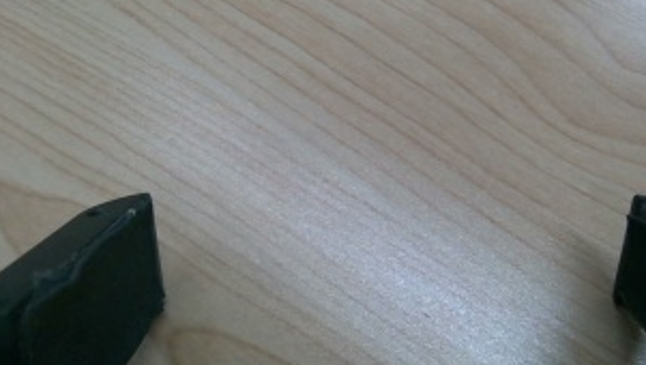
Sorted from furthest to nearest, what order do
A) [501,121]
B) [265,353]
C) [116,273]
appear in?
1. [501,121]
2. [265,353]
3. [116,273]

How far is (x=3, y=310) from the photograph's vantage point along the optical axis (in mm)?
54

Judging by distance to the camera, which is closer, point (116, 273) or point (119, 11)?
point (116, 273)

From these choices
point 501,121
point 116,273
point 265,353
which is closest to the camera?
point 116,273

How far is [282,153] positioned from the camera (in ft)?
0.373

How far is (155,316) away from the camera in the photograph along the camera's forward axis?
95 mm

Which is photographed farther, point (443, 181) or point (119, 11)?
point (119, 11)

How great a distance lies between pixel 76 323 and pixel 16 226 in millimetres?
57

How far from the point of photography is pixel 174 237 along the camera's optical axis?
4.15 inches

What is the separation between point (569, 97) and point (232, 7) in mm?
96

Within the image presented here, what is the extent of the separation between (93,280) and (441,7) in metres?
0.113

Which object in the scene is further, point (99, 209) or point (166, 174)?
point (166, 174)

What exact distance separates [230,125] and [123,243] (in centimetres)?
5.0

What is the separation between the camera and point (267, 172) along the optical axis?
11.2cm

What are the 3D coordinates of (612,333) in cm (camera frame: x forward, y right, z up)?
(9.3, 6.0, -3.1)

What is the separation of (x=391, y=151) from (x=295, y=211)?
0.028m

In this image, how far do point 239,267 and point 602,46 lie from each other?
11.3 centimetres

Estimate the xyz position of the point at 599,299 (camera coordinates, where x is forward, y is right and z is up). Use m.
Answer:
(0.096, 0.059, -0.025)

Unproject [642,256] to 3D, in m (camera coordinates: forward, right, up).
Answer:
(0.077, 0.055, -0.013)

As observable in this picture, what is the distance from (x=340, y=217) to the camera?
0.348ft

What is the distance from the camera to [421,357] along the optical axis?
93 millimetres

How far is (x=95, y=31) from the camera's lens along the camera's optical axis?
0.133m

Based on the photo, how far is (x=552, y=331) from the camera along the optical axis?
0.308ft
